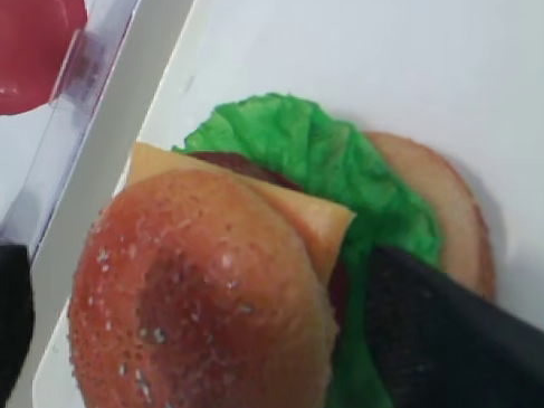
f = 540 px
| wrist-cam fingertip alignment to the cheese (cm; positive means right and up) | +3, +0 |
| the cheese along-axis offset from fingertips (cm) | 2 |
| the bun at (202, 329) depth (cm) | 13 |
